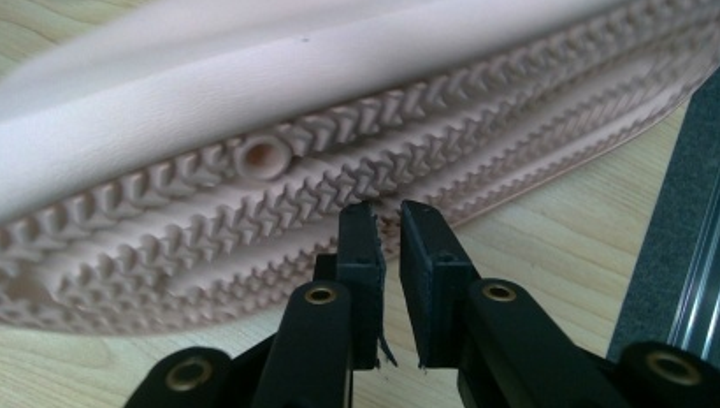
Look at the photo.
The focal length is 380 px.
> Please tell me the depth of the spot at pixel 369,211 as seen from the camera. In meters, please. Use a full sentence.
In this image, the depth of the spot at pixel 369,211 is roughly 0.106 meters.
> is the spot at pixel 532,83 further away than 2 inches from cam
Yes.
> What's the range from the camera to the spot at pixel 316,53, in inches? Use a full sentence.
In camera coordinates, the spot at pixel 316,53 has a depth of 3.9 inches.
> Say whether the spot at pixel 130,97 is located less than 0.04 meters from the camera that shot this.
No.
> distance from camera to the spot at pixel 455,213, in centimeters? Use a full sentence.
In this image, the depth of the spot at pixel 455,213 is roughly 15.2 centimeters.
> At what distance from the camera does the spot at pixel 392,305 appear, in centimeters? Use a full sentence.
The camera is separated from the spot at pixel 392,305 by 16.0 centimeters.
